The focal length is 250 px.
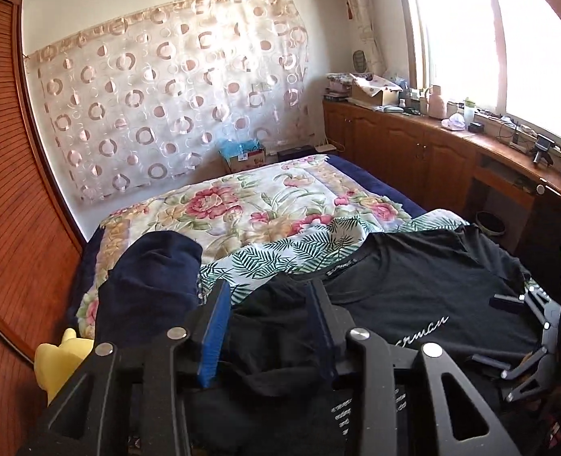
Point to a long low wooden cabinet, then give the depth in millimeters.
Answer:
[403,144], 1429 millimeters

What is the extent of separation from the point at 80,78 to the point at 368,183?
6.584 ft

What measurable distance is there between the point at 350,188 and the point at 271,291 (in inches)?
35.09

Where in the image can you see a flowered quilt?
(233, 204)

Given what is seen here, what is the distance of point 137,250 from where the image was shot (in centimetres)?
31.6

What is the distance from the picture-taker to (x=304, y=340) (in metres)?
0.29

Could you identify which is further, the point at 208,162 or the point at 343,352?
the point at 208,162

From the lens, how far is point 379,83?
5.083 ft

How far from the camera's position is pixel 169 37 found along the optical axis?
1253mm

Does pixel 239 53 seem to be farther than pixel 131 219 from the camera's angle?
Yes

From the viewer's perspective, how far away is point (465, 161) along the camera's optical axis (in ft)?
3.47

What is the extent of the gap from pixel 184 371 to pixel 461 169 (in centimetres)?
151.8

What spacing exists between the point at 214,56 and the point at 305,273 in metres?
1.79

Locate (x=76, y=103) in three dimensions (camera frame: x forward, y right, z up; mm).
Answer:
(1167, -1444, 901)

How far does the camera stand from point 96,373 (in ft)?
0.16

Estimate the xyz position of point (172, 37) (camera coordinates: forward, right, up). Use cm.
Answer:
(126.4, -74.5, 135.4)

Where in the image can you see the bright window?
(492, 35)

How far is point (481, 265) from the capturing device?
33.2 centimetres

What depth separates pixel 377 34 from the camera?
148.7 cm

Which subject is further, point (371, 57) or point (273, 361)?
point (371, 57)
